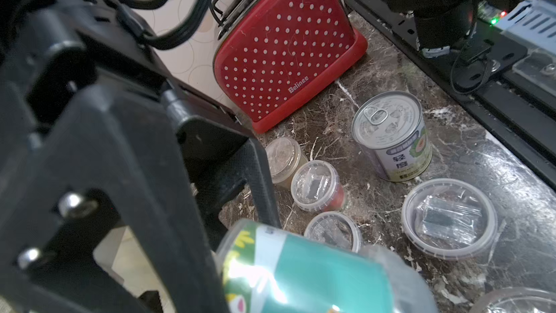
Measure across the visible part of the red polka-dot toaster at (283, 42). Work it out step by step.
Real size ≈ 18.2 cm
Endpoints: (253, 5), (321, 90)
Size in the image = √((321 − 253)² + (90 − 5)²) = 109 px
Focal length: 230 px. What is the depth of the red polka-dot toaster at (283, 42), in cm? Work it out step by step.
Depth = focal length × real size / size in the image = 230 × 18.2 / 109 = 38.4 cm
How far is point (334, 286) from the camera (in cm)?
6.5
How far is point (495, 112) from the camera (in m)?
0.266
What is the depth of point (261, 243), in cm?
7.3
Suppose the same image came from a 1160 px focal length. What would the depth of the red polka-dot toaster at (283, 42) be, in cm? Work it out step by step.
Depth = focal length × real size / size in the image = 1160 × 18.2 / 109 = 193.7 cm
